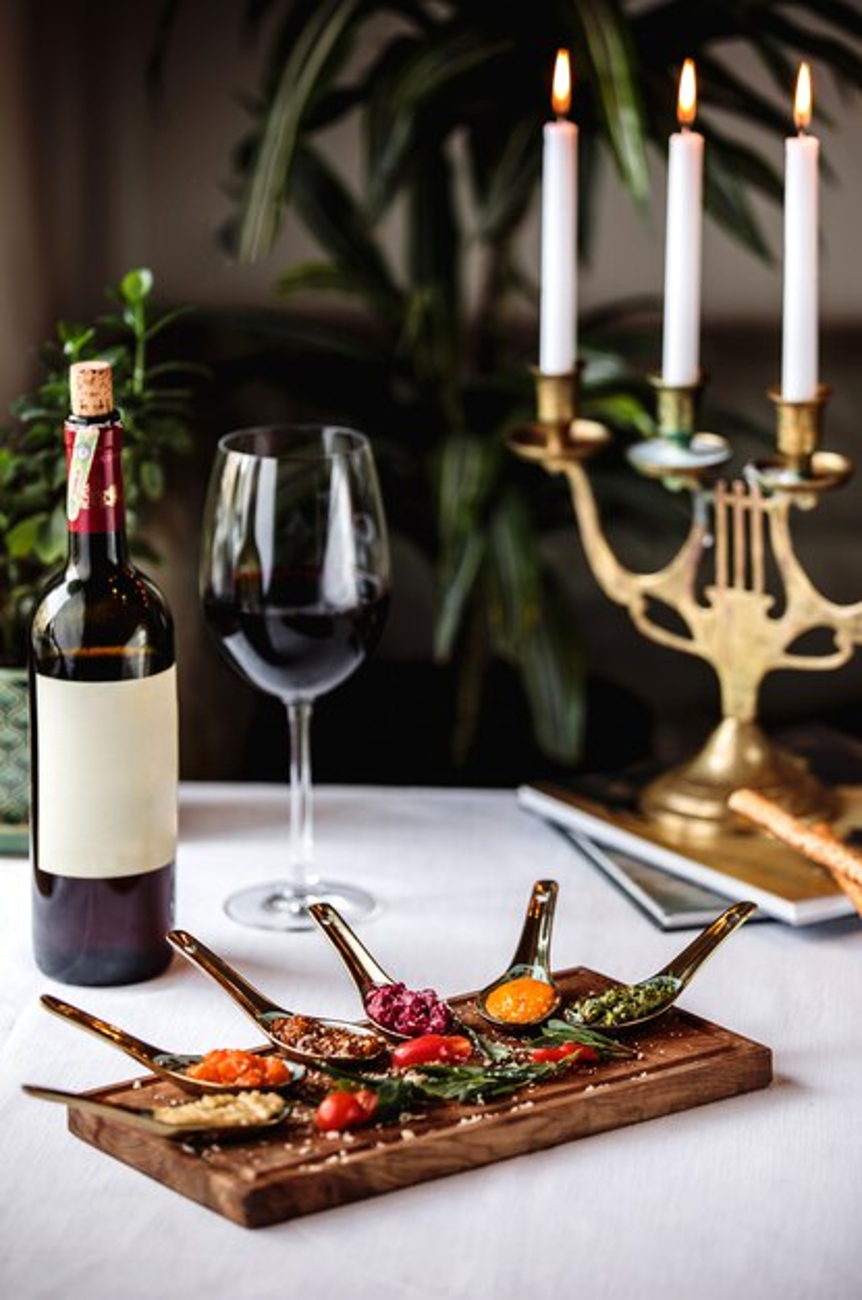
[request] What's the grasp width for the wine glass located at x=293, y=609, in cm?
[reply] 10.0 cm
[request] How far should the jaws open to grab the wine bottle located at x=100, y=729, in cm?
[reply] 7.5 cm
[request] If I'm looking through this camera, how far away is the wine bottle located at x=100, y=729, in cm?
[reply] 160.5 cm
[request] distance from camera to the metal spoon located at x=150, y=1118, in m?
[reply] 1.430 m
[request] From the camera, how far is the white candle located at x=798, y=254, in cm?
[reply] 181.7 cm
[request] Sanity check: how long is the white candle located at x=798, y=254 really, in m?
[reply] 0.197 m
